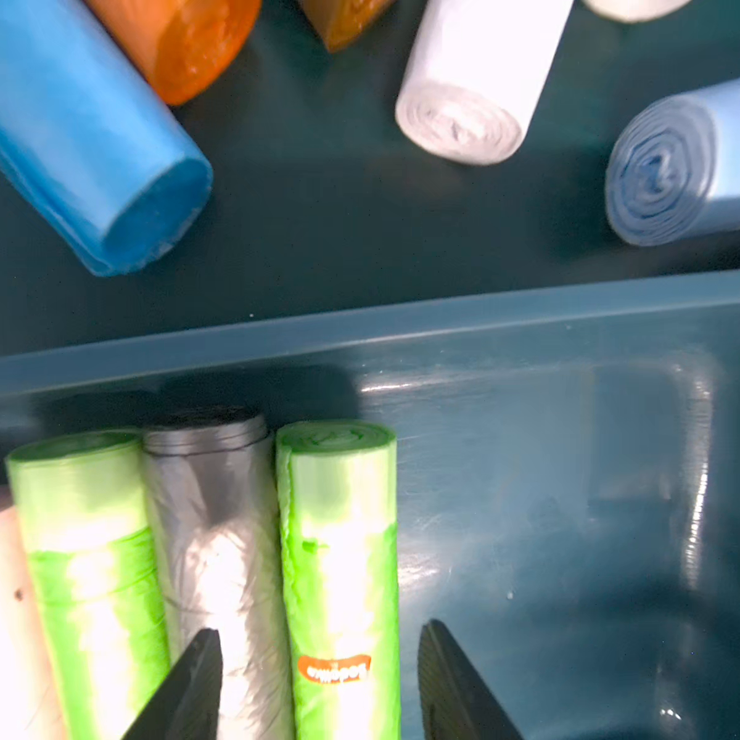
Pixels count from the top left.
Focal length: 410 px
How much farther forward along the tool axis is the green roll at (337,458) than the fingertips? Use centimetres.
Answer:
Estimated 4.2 cm.
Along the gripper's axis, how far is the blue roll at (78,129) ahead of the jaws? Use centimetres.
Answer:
Looks like 6.2 cm.
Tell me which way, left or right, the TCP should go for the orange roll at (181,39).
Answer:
For the orange roll at (181,39), it's left.
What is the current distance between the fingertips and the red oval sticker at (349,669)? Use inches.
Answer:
The gap is 2.3 in.
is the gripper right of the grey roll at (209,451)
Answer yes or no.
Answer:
yes
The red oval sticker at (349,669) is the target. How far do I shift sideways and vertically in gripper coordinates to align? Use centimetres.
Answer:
The gripper should go 1.1 cm to the right and 5.2 cm down.
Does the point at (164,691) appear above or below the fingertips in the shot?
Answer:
In the shot, the point at (164,691) is below the fingertips.
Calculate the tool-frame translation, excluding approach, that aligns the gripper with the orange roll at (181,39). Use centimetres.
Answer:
To center the orange roll at (181,39) on the tool axis, the gripper moves 3.7 cm to the left and 11.9 cm up.
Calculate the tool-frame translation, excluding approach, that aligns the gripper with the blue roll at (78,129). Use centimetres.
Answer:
To line the gripper up with the blue roll at (78,129) in its own frame, it should move 6.1 cm to the left and 9.7 cm up.
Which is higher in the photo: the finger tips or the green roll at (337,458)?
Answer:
The green roll at (337,458) is higher in the photo.
